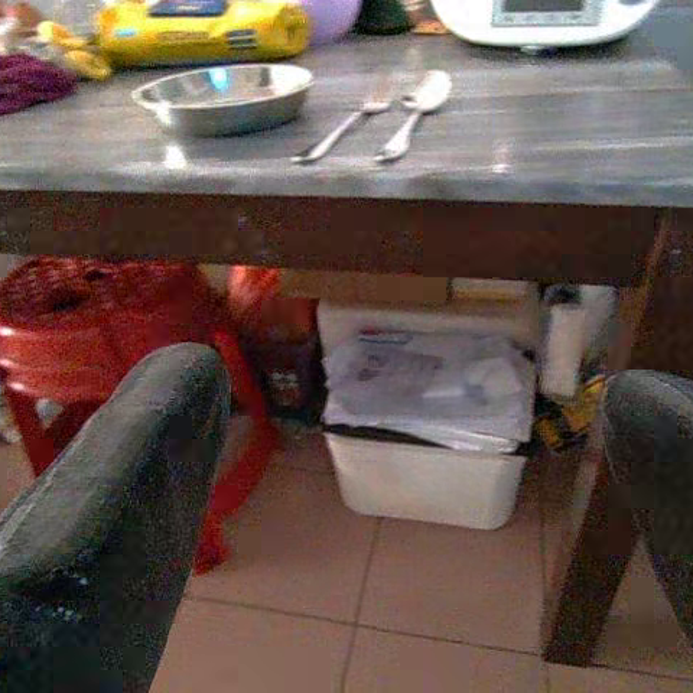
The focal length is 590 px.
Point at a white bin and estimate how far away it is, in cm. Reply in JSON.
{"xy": [387, 480], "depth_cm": 96.3}
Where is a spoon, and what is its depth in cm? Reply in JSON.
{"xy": [432, 93], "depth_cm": 51.2}
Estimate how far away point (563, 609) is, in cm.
72.1
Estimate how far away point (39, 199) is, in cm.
46.0
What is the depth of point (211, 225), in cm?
44.7
